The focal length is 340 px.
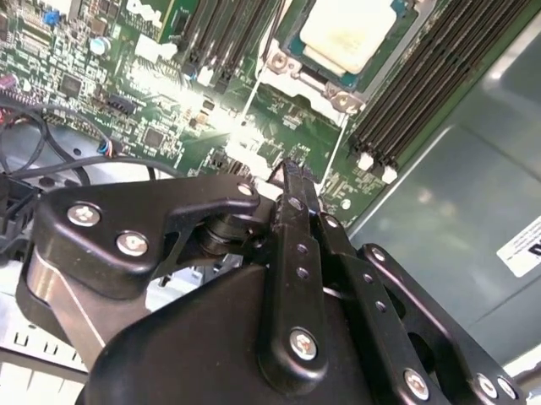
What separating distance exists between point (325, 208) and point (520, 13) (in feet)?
0.54

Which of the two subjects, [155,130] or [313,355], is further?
[155,130]

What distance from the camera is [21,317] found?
0.21m

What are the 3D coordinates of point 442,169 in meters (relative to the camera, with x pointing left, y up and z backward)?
(-0.107, 0.020, -0.206)

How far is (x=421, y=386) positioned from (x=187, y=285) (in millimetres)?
147

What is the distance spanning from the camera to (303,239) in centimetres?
9.8

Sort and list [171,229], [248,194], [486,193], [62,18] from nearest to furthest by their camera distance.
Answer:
[171,229] → [248,194] → [486,193] → [62,18]

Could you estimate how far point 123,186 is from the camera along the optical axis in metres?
0.08

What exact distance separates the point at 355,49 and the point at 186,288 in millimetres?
168

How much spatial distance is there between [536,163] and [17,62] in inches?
11.40

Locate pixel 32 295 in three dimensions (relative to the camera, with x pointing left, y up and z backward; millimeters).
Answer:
(52, -21, -74)

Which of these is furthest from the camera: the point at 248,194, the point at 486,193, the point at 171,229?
the point at 486,193

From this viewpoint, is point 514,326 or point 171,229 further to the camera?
point 514,326

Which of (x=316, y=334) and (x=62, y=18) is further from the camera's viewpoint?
(x=62, y=18)

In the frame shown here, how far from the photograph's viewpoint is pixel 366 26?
18.4 cm

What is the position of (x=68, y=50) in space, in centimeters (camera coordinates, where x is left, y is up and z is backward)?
(12.0, 9.1, -19.9)

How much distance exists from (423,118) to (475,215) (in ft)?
0.26

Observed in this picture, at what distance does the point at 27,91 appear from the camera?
21.2 cm

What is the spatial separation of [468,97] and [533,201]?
0.09 m

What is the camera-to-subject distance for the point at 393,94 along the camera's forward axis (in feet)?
0.69

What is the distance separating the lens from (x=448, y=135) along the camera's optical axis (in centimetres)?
21.4

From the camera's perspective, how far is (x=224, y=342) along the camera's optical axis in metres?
0.06

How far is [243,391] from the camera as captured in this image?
2.18 inches
